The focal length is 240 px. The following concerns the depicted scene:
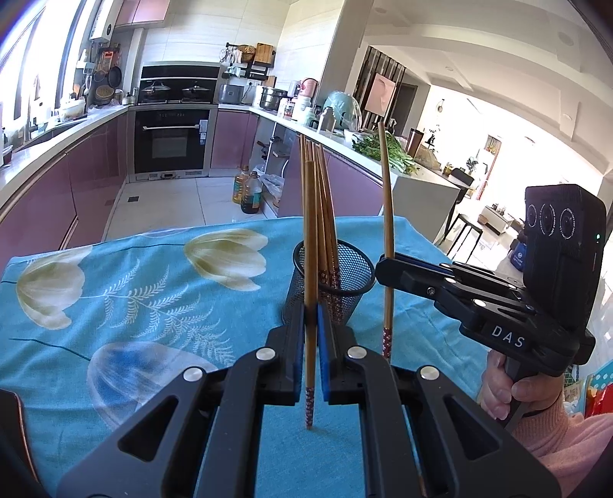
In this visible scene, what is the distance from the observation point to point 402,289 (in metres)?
0.144

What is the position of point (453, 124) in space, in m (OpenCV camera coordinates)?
(3.199, -2.739, 4.005)

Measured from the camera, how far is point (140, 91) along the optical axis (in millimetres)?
1495

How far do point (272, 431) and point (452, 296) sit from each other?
7.43 inches

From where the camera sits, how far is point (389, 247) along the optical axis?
6.09 inches

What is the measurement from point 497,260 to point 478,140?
3.439m

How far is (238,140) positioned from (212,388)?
251.0 cm

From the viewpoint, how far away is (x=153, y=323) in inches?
8.54

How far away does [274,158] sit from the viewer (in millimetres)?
1753

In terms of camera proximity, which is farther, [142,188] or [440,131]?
[440,131]

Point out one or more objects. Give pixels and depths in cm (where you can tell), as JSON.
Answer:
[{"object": "chopstick", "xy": [310, 268], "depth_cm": 12.6}, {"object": "mesh holder", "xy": [346, 283]}]

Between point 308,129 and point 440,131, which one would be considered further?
point 440,131

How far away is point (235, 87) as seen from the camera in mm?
1909

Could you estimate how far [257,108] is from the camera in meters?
1.898

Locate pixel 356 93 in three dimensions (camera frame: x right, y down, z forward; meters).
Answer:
(0.733, -2.382, 3.047)

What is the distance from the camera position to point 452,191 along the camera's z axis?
3.441 ft

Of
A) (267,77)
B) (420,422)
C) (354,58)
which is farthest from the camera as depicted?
(267,77)

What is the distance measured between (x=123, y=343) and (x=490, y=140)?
22.831ft
